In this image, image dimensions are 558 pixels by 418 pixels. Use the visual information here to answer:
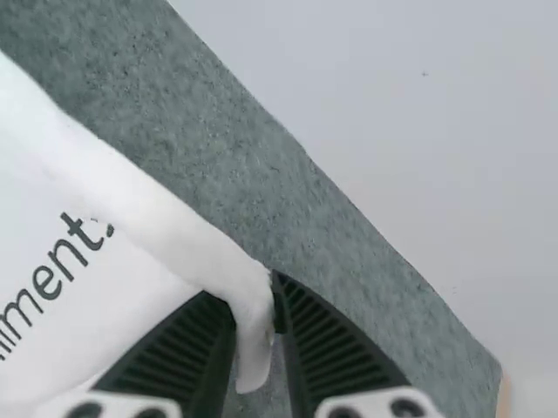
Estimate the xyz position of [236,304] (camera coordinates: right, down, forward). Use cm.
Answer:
(-1.5, 2.8, 11.7)

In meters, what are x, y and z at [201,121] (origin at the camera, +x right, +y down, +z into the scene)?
(-0.064, -0.066, 0.293)

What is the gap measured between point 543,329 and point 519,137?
0.806 feet

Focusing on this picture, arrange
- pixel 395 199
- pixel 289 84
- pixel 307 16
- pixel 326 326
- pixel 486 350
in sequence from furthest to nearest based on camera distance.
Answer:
pixel 486 350 > pixel 395 199 > pixel 289 84 > pixel 307 16 > pixel 326 326

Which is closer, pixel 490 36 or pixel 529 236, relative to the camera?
pixel 490 36

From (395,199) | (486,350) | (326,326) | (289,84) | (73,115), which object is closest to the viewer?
(326,326)

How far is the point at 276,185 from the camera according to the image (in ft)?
1.064

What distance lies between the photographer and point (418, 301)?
16.09 inches

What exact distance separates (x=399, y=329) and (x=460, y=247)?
97 mm

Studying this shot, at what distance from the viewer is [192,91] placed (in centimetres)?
29.4

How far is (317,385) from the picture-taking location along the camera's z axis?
8.3 centimetres

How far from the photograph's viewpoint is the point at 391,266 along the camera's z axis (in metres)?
0.395

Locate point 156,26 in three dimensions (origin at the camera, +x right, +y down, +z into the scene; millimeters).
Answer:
(-95, -133, 286)

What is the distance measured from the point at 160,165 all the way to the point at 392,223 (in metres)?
0.224

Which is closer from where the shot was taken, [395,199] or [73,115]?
[73,115]

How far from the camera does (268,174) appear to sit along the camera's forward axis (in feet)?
1.053

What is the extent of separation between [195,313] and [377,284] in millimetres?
293

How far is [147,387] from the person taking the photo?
0.266 feet

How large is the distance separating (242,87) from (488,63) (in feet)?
0.598

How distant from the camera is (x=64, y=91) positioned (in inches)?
9.31

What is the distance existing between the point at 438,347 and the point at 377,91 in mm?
276

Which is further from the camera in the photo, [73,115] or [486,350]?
[486,350]

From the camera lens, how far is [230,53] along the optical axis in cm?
31.4
